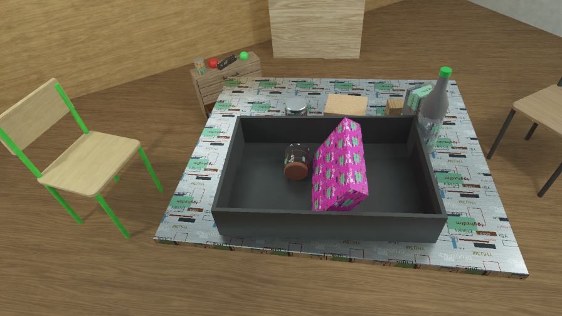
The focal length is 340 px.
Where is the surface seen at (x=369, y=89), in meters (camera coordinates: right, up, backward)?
(0.373, 0.288, -1.419)

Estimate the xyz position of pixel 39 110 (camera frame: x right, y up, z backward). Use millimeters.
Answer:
(-1301, 255, -1808)

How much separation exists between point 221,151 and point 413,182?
0.660 metres

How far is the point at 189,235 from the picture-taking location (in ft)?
3.218

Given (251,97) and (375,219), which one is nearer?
(375,219)

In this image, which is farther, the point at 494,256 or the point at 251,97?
the point at 251,97

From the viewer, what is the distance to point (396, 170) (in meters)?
1.094

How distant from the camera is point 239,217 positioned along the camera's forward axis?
898 millimetres

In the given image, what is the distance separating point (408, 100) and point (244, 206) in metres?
0.645

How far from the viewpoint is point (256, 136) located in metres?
1.212

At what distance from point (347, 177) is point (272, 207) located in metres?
0.281

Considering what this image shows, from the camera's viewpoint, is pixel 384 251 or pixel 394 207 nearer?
pixel 384 251

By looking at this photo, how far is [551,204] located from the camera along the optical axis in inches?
80.60

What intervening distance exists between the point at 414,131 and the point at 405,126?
0.145 ft

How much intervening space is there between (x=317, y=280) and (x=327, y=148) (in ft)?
3.427

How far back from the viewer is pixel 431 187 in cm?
91.5

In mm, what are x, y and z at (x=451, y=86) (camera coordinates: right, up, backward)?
(707, 296, -1393)

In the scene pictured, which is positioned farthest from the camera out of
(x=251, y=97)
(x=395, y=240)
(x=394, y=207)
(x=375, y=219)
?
(x=251, y=97)

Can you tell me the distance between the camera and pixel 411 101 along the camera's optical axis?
111.0 centimetres

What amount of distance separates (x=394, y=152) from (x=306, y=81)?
552 mm

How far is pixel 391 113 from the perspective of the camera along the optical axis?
1252 millimetres

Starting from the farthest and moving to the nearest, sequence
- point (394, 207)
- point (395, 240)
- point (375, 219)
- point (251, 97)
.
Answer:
1. point (251, 97)
2. point (394, 207)
3. point (395, 240)
4. point (375, 219)

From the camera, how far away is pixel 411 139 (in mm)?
1112
